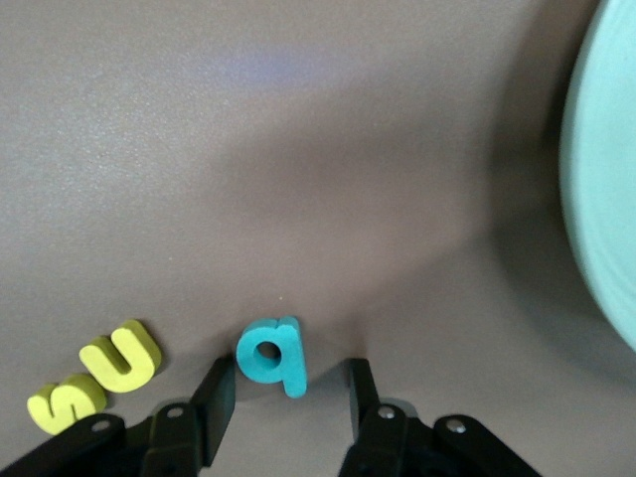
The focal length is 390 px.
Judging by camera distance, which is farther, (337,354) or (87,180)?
(337,354)

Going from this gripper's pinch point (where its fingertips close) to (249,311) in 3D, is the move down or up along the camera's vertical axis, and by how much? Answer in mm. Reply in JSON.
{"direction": "up", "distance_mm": 32}

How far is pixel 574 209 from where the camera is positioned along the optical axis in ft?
0.373

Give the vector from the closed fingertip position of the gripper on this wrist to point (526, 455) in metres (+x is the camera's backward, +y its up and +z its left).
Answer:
(-0.005, -0.036, -0.102)

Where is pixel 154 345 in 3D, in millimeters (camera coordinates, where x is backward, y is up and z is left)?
(-148, -41, 64)

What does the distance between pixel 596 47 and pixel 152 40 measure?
0.131 meters

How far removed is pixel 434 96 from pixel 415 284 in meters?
0.068

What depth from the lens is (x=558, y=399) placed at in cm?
16.2

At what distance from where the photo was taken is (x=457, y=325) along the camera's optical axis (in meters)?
0.152

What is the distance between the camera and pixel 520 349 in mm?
155

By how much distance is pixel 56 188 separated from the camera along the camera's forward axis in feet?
0.438

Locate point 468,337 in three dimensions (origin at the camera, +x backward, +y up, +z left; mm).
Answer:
(-153, -39, -59)

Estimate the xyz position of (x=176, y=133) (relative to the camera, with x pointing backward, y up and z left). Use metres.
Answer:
(-0.130, 0.036, 0.049)

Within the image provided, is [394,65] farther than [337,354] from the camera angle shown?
No

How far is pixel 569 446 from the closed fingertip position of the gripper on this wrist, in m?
0.125

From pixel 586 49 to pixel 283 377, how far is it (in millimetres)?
143

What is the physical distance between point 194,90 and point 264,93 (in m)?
0.023

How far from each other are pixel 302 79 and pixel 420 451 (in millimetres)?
119

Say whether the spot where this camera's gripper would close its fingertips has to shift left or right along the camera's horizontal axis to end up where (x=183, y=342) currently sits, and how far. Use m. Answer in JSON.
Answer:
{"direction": "left", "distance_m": 0.043}

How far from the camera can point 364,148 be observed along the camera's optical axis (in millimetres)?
134

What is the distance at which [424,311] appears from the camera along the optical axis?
0.150 m

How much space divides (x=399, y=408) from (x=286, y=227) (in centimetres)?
7.1

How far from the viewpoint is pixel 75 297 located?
0.472 ft

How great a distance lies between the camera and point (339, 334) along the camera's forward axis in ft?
0.496
